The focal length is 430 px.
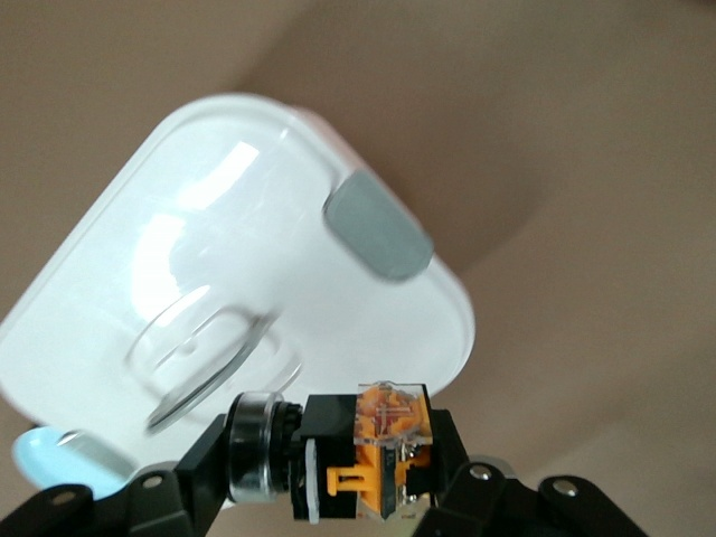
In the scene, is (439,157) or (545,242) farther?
(545,242)

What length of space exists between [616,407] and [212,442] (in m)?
0.511

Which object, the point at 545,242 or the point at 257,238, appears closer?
the point at 257,238

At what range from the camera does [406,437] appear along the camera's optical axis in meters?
0.129

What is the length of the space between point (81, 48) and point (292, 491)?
0.391 meters

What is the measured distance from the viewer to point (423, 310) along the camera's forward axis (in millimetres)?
263

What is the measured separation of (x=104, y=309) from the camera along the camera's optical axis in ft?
0.925

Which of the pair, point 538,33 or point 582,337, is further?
point 582,337

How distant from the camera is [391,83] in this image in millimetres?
344

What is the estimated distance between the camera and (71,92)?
1.205 feet

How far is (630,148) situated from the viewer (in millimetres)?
353

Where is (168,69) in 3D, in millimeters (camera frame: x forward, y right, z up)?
(353, -158, 165)

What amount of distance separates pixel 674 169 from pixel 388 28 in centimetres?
26.2

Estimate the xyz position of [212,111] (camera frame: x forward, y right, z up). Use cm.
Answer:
(21.7, -7.5, 8.0)

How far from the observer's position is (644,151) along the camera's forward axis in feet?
1.158

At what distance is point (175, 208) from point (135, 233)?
31 mm

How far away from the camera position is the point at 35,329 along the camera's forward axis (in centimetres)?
29.7

